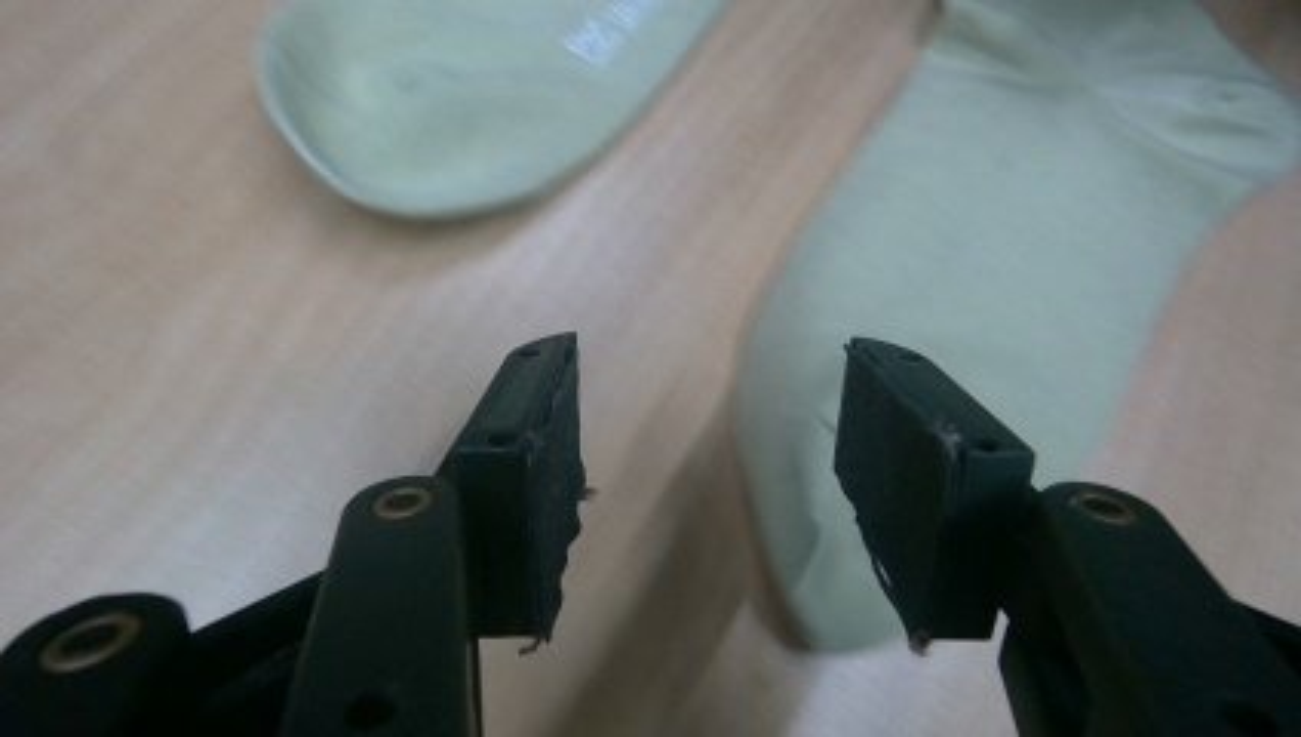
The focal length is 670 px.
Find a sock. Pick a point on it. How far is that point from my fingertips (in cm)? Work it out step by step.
Where the fingertips would meet: pixel (707, 413), depth ~ 11.4 cm
Sock: pixel (1087, 130), depth ~ 16.6 cm
Forward = object depth - fingertip depth = 16.6 - 11.4 = 5.2 cm
Right of the fingertips ~ 10.1 cm
Down from the fingertips ~ -6.8 cm
Straight-line distance = sqrt(forward**2 + right**2 + down**2) = sqrt(5.2**2 + 10.1**2 + (-6.8)**2) = 13.2 cm
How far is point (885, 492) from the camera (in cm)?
8.6
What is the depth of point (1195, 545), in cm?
13.1
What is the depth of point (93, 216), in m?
0.14
